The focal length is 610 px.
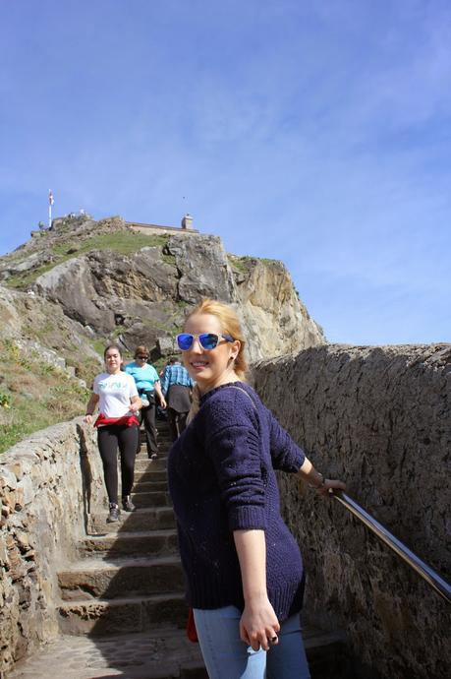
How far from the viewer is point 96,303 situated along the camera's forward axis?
27.9m

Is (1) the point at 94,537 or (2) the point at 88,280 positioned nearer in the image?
(1) the point at 94,537

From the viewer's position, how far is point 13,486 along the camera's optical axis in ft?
12.5

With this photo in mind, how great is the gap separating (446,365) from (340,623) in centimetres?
167

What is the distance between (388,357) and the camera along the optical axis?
2.57 metres

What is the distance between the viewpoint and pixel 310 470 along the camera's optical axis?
92.3 inches

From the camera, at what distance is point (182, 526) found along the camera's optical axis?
71.5 inches

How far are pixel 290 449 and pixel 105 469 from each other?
3985 mm

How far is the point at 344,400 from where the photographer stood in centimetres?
293

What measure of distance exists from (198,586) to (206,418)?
0.47m

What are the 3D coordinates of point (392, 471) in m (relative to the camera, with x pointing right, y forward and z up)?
(0.67, 2.41, -0.53)

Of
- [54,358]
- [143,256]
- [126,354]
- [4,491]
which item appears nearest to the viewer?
[4,491]

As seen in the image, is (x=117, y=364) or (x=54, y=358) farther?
(x=54, y=358)

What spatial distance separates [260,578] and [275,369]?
289cm

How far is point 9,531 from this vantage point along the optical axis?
3633 mm

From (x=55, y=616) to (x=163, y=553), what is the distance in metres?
1.29

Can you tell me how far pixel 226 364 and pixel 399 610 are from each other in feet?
4.07

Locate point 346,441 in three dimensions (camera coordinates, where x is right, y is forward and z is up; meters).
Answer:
(0.58, 2.88, -0.48)

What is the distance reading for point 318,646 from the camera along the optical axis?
2982 mm

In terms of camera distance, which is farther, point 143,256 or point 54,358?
point 143,256

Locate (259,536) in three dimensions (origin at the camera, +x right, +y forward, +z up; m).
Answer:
(0.09, 1.61, -0.52)

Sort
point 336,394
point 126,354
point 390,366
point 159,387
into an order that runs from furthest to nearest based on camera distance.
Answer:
point 126,354 → point 159,387 → point 336,394 → point 390,366

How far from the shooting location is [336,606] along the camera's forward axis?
3125 millimetres
